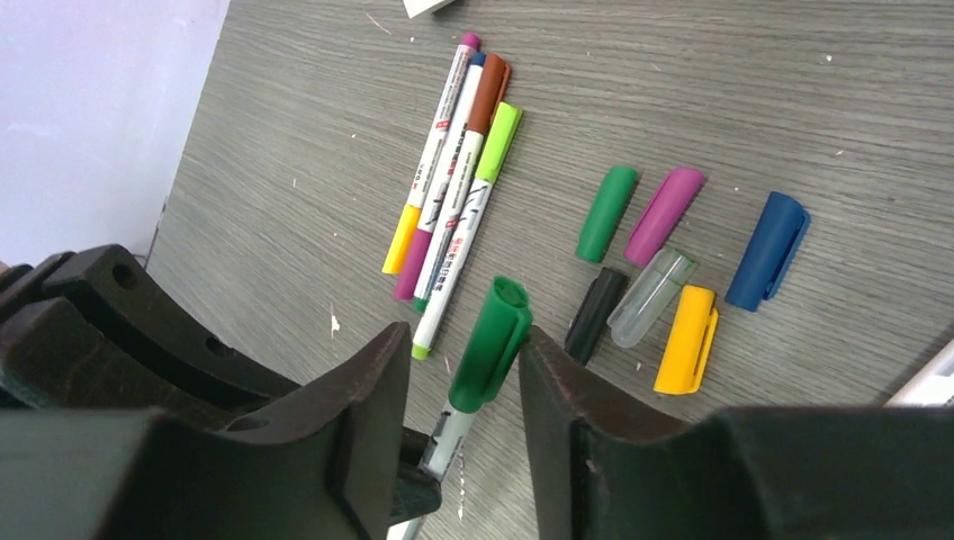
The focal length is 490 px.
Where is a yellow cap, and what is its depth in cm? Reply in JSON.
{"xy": [696, 314], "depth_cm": 17.7}
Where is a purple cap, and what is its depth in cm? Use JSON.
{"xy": [681, 186], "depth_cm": 18.5}
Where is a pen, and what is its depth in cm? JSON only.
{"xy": [468, 45], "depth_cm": 26.5}
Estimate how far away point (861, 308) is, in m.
0.156
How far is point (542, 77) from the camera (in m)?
0.242
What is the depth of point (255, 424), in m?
0.072
